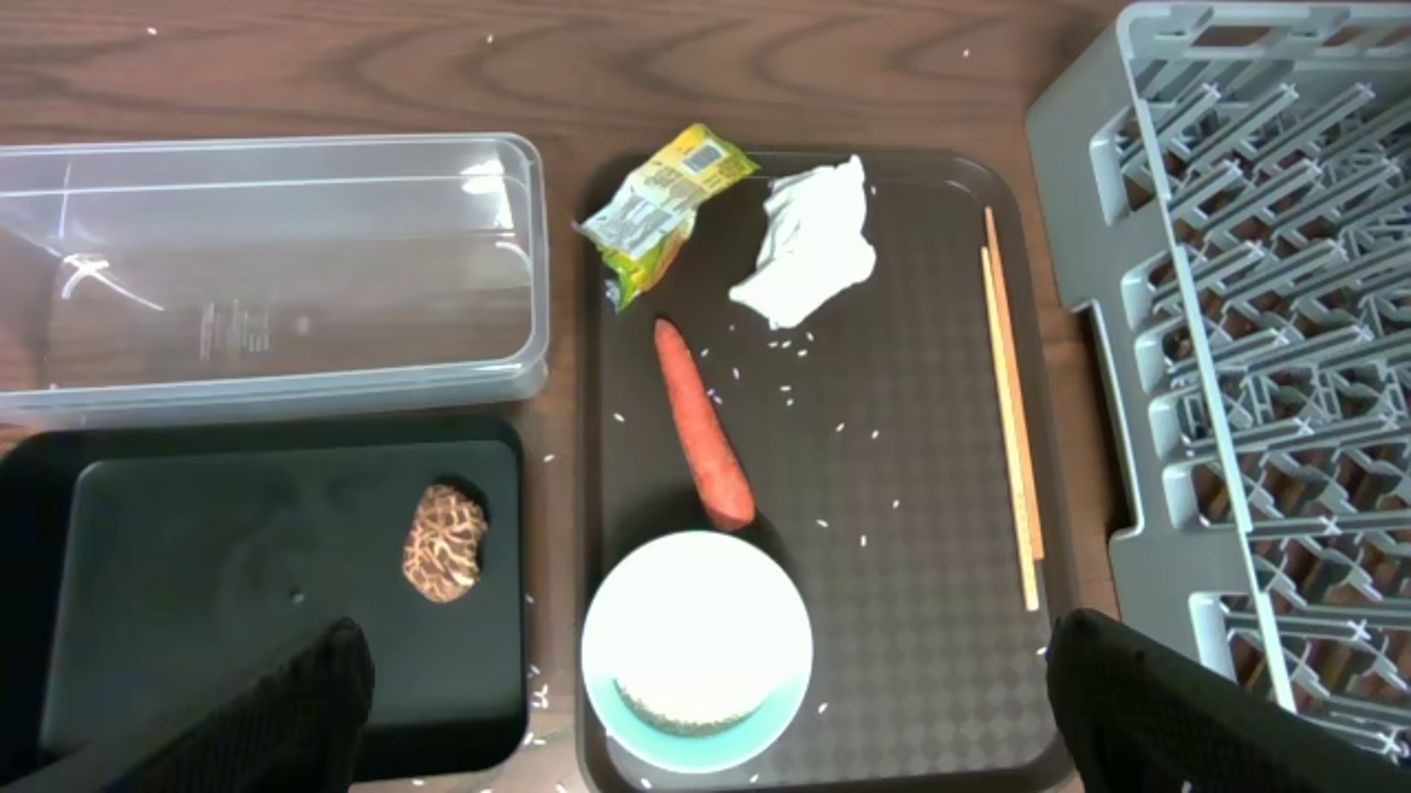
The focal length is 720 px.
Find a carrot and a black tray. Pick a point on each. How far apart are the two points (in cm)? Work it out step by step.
Carrot: at (704, 419), depth ≈ 42.6 cm
Black tray: at (221, 595), depth ≈ 39.7 cm
Gap across the image ≈ 28.7 cm
Depth gap = 42.6 - 39.7 = 2.9 cm
Straight-line distance = √(gap across the image² + depth gap²) = √(28.7² + 2.9²) = 28.8 cm
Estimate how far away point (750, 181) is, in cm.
49.1
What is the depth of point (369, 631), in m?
0.40
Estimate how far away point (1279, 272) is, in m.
0.46
